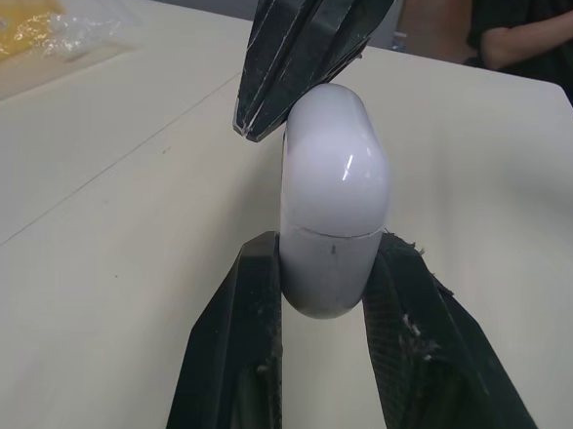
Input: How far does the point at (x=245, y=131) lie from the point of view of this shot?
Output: 90 millimetres.
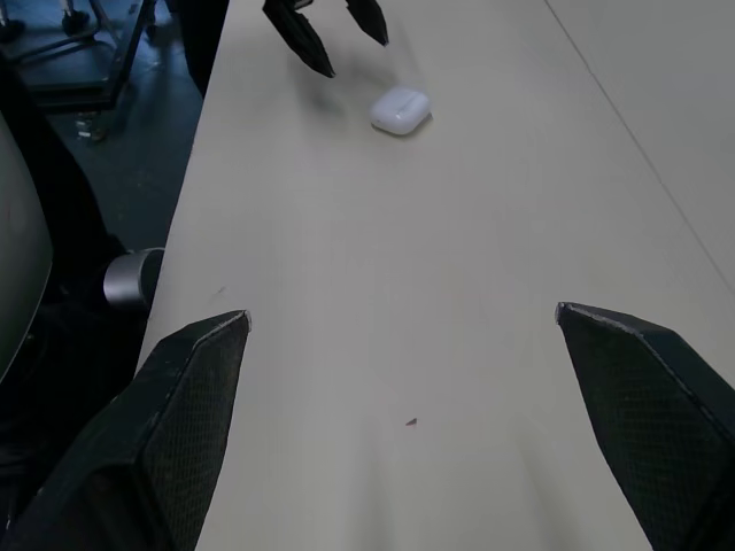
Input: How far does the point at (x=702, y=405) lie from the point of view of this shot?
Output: 60 millimetres.
